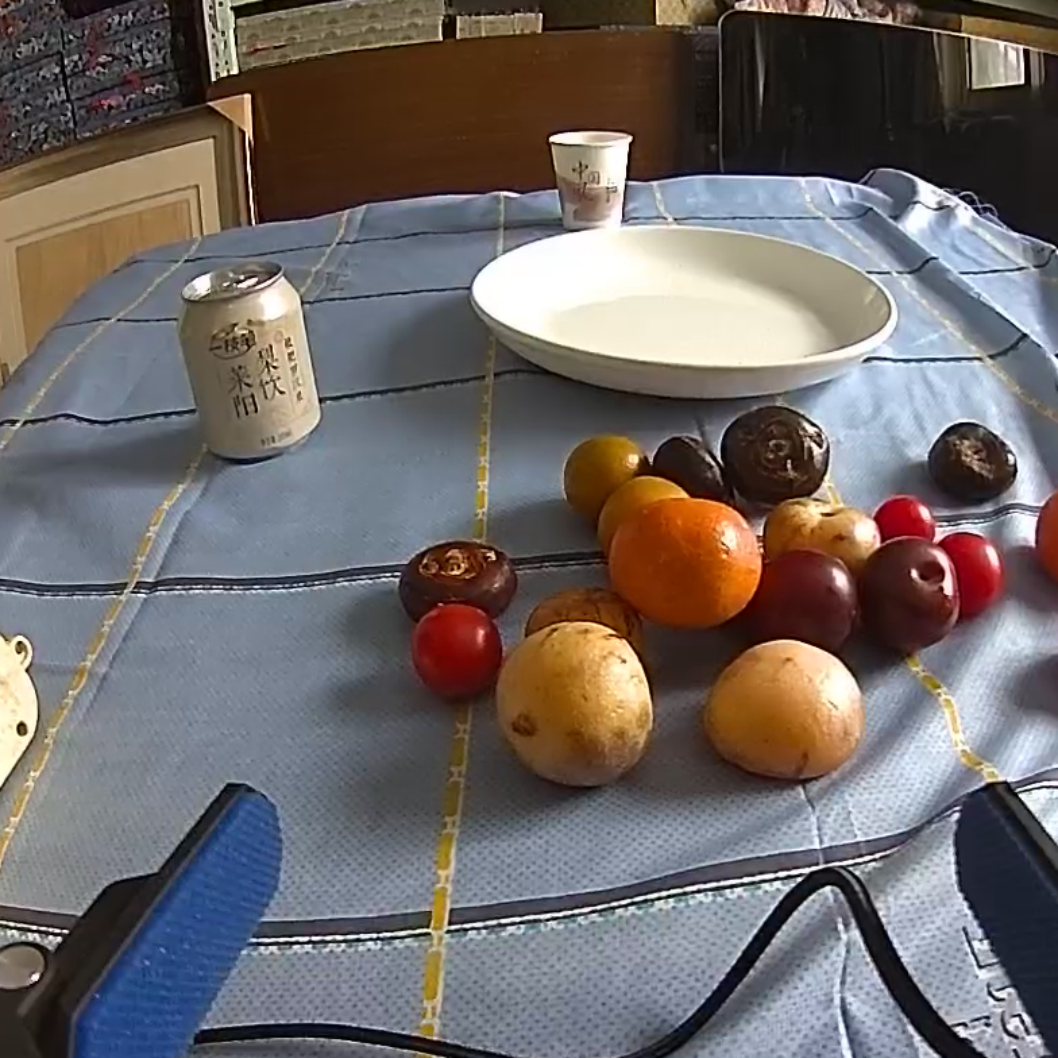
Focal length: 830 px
**If the image is read out row by row starting from the top, is the paper cup reached after the fruit at pixel (571, 699)?**
No

**If fog creeps into the image from the bottom edge, which of the paper cup or the fruit at pixel (571, 699) is swallowed first?**
The fruit

**When painting this scene from back to front, would the fruit at pixel (571, 699) be painted before the paper cup?**
No

